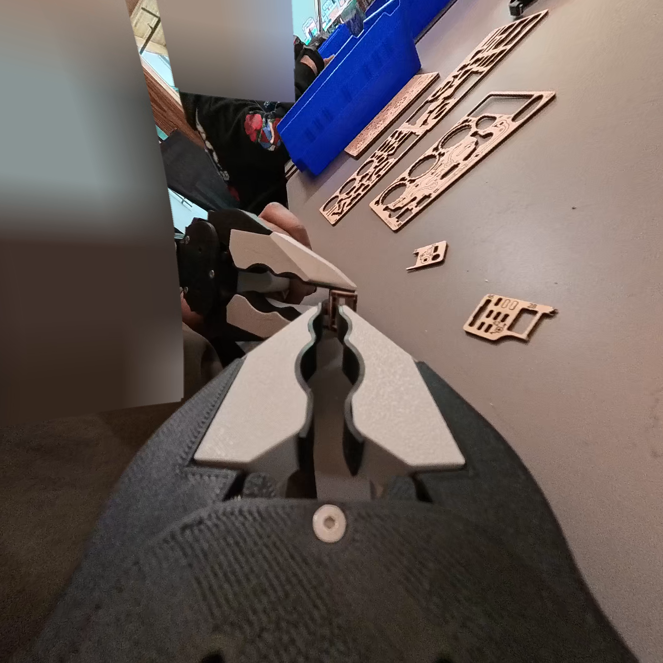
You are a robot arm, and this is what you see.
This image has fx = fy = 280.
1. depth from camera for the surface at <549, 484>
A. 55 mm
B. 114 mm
B. 114 mm
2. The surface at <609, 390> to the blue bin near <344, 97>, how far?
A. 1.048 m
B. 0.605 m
B. 0.605 m
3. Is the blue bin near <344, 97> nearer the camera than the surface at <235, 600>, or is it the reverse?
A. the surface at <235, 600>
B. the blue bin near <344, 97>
A. the surface at <235, 600>
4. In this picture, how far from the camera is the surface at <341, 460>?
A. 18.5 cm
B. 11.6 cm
A. 18.5 cm
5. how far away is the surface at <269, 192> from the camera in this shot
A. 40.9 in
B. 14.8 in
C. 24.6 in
A. 40.9 in
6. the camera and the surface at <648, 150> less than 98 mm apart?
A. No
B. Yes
A. No
